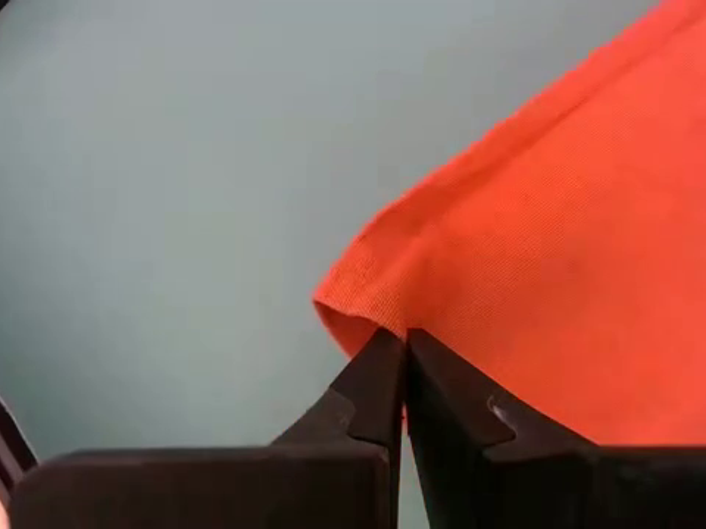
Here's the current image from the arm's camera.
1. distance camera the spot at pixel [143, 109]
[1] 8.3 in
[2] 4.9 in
1
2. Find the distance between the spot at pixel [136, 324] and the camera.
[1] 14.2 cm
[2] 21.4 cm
2
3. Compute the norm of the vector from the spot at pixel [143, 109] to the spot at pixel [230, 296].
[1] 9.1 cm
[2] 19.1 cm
1
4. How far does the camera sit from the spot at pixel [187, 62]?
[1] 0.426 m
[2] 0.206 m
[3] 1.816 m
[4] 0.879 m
2
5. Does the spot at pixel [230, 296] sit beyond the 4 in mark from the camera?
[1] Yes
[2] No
1
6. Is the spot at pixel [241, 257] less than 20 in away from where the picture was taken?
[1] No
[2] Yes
2
